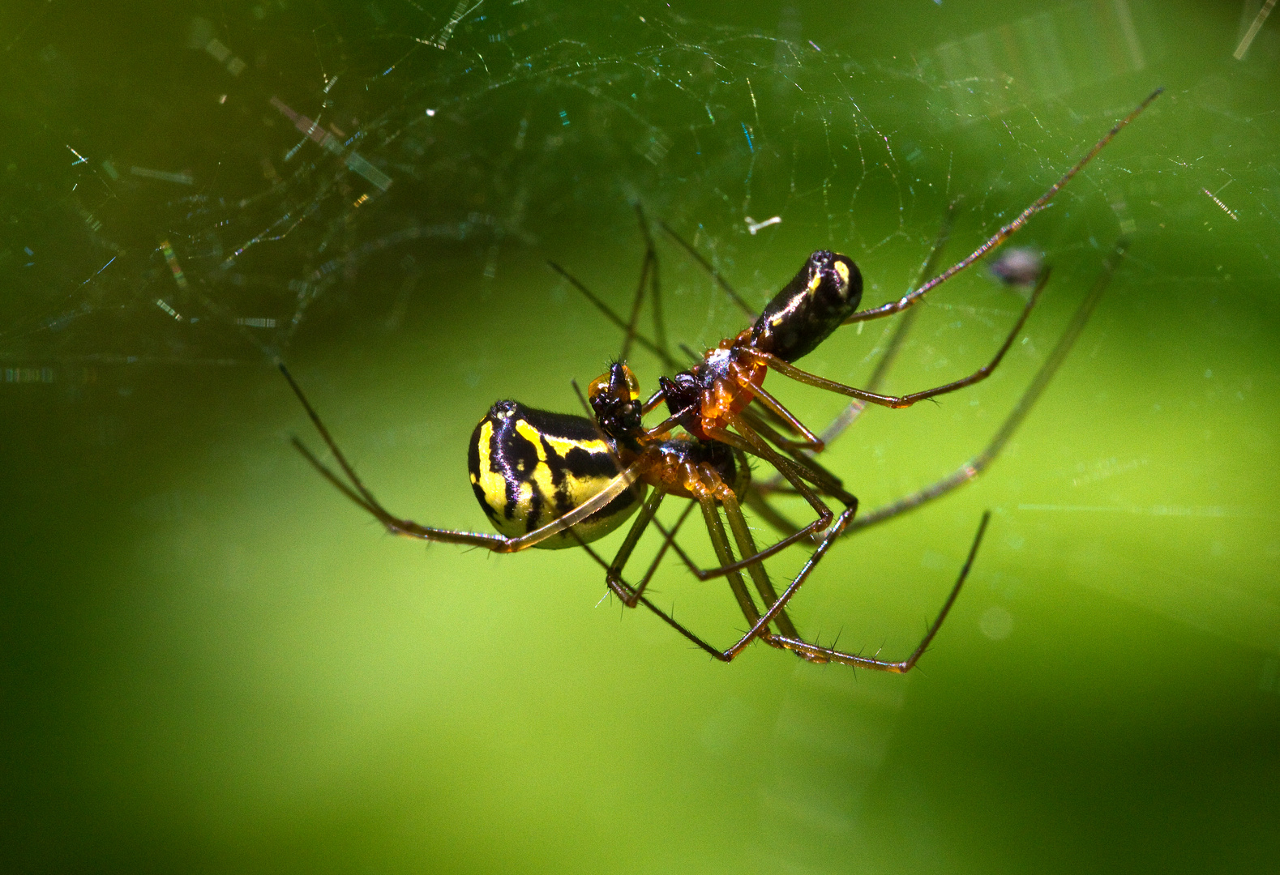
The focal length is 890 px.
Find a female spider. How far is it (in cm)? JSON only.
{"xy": [607, 490], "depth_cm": 1.5}
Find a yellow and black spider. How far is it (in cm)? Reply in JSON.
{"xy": [709, 449], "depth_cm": 1.6}
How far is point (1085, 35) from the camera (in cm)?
1.7
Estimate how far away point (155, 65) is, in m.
0.019
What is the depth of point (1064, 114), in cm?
1.6
